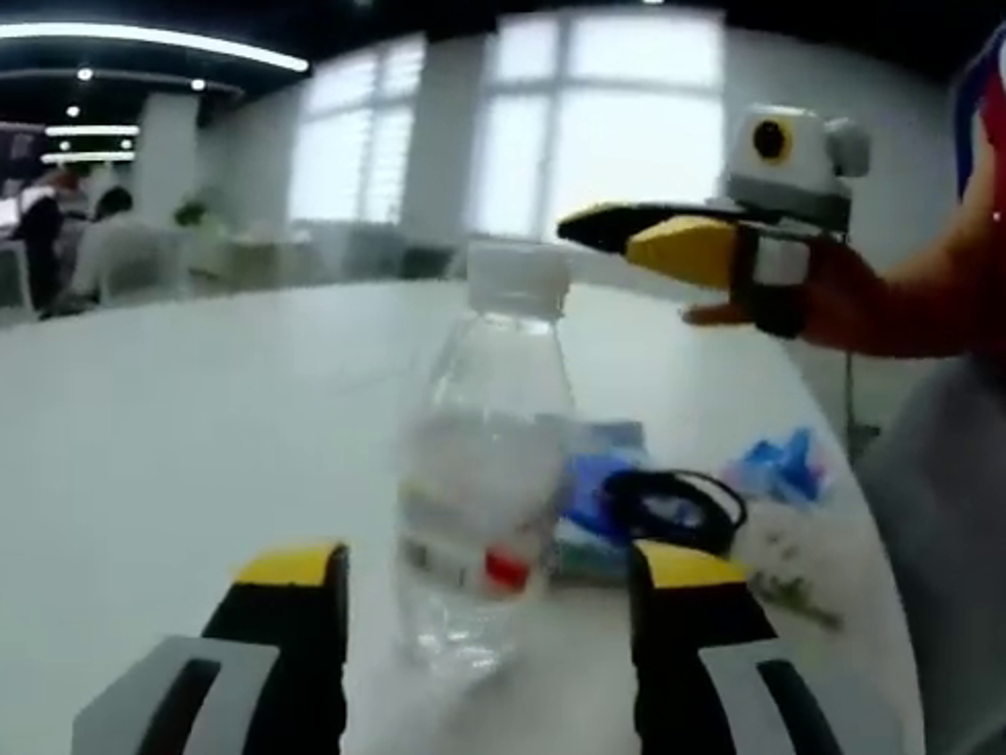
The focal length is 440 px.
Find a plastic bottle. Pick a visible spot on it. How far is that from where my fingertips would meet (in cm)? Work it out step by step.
Where the fingertips would meet: at (475, 532), depth: about 12.4 cm
Plastic bottle: at (482, 488), depth: about 11.7 cm
Forward = object depth - fingertip depth = 11.7 - 12.4 = -0.7 cm
Right of the fingertips: about 0.2 cm
Down from the fingertips: about -1.6 cm
Straight-line distance = sqrt(forward^2 + right^2 + down^2) = sqrt((-0.7)^2 + 0.2^2 + (-1.6)^2) = 1.8 cm
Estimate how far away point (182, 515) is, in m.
0.216
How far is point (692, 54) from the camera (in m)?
1.986
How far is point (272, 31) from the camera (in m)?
3.045
